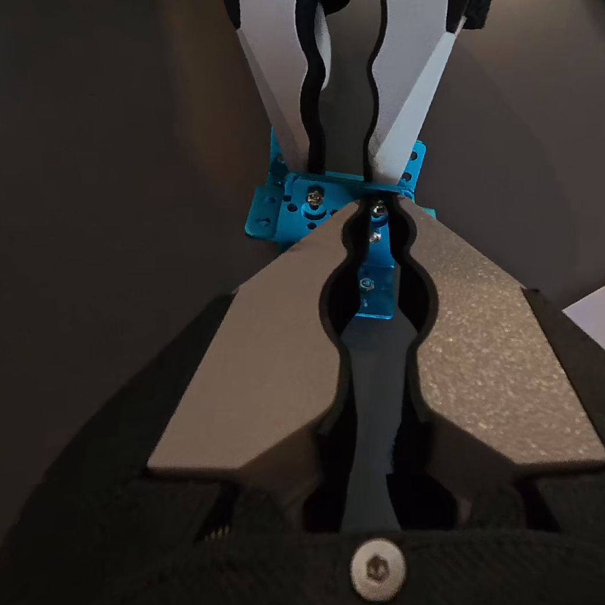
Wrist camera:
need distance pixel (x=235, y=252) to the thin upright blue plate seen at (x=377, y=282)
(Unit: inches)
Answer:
2.1in.
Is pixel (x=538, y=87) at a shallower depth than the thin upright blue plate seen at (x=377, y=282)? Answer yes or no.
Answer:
No.
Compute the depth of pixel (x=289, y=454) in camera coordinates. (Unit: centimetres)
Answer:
7.2cm.
